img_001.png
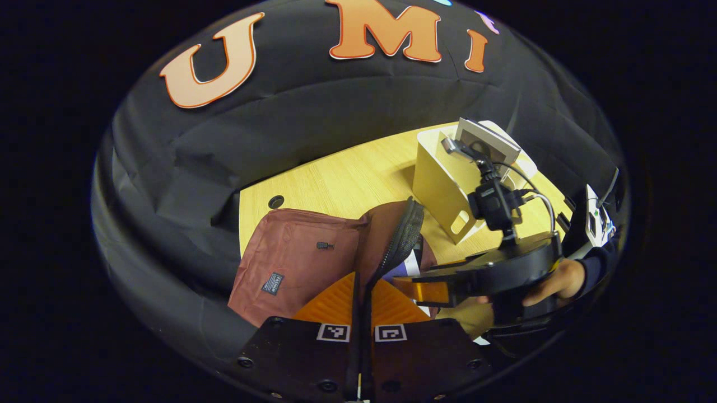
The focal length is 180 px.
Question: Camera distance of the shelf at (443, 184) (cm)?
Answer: around 34.2 centimeters

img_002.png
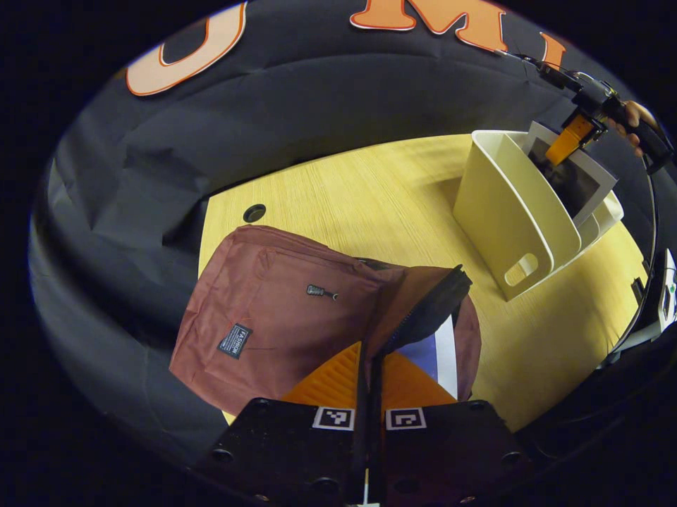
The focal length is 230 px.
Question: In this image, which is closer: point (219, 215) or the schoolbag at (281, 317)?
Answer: the schoolbag at (281, 317)

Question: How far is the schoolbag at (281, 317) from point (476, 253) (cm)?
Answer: around 33.2 centimeters

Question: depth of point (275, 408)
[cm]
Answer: around 6.5 centimeters

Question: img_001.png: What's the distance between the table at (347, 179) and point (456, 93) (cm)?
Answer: around 59.1 centimeters

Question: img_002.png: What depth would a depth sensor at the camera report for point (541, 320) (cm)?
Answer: around 24.7 centimeters

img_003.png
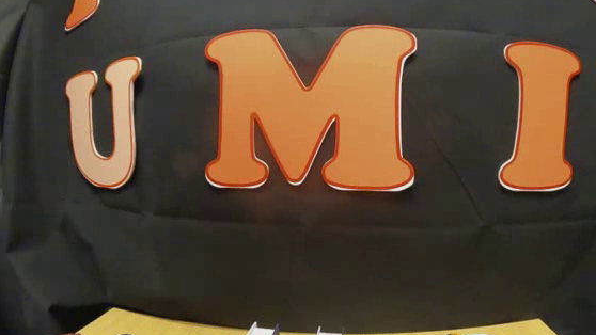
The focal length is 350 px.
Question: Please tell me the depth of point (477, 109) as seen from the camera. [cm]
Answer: around 52.7 centimeters

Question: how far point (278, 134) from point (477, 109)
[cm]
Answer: around 35.2 centimeters

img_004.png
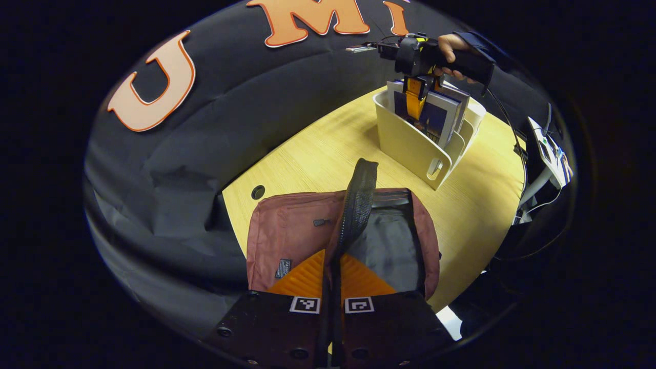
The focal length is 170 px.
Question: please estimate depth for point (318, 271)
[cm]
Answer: around 10.4 centimeters

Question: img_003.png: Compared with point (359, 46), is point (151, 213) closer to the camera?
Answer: no

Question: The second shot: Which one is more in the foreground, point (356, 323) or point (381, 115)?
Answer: point (356, 323)

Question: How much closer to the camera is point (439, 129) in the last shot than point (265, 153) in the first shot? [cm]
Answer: 23.8 centimeters

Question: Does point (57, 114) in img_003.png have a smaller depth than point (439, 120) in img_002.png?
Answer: no

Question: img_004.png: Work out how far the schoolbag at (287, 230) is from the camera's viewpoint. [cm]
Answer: around 32.2 centimeters

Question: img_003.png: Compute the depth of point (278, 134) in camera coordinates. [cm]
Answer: around 59.1 centimeters

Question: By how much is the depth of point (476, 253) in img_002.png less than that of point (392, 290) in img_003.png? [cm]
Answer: 28.6 centimeters

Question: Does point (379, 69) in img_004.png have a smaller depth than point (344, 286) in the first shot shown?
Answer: no

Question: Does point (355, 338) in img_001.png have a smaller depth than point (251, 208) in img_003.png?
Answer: yes

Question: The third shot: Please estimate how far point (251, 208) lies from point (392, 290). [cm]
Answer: around 33.5 centimeters

